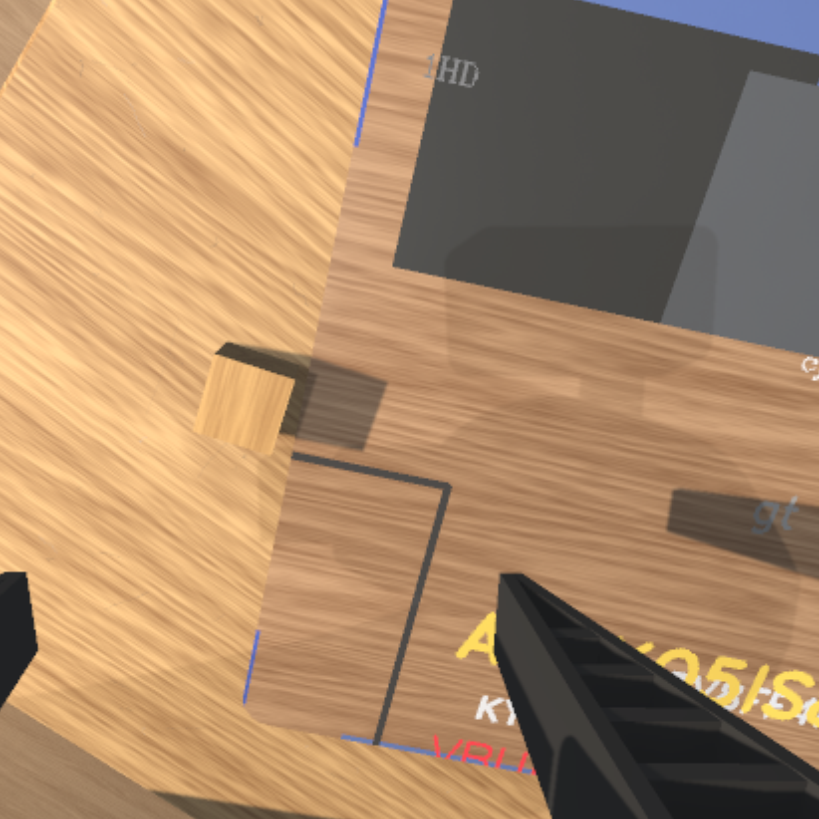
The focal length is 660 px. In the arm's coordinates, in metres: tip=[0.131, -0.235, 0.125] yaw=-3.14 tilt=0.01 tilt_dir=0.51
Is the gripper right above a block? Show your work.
Block: at (246, 397)
Spot straight below the gripper: (301, 418)
Gap right in the picture: about -0.014 m
Gap up in the picture: about 0.011 m
Picture right, in the arm's axes = (cos(yaw), sin(yaw)) = (cos(-3.14), sin(-3.14)) = (-1.000, -0.002)
Picture up, in the arm's axes = (-sin(yaw), cos(yaw)) = (0.002, -1.000)
Move = gap right * picture right + gap up * picture up = -0.014 * (-1.000, -0.002) + 0.011 * (0.002, -1.000) = (0.014, -0.011) m
Target = tip + move = (0.131, -0.235) + (0.014, -0.011) = (0.145, -0.246) m
Distance to move = sqrt(0.014^2 + (-0.011)^2) = 0.018 m
Lined up (within 0.02 m)? 0.018 < 0.02, so yes
